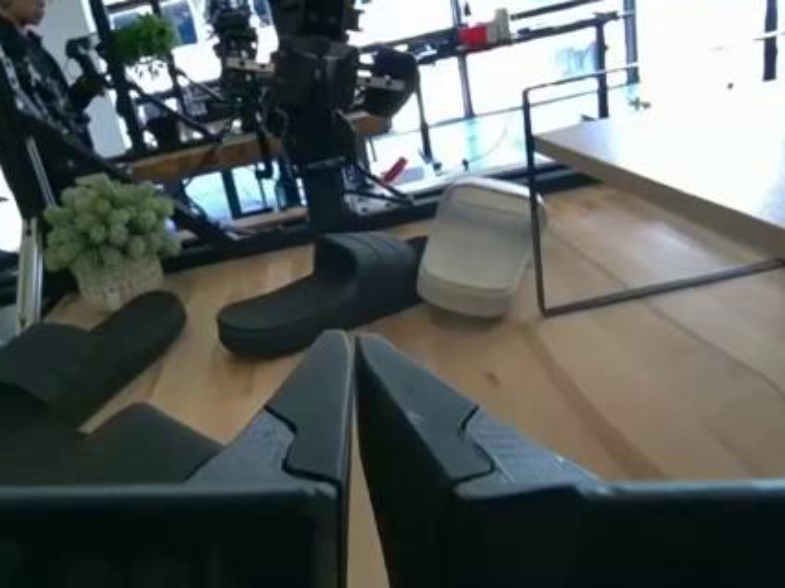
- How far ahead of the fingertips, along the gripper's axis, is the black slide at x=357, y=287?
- Still 38.5 cm.
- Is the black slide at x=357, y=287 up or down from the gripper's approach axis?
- You'd move down.
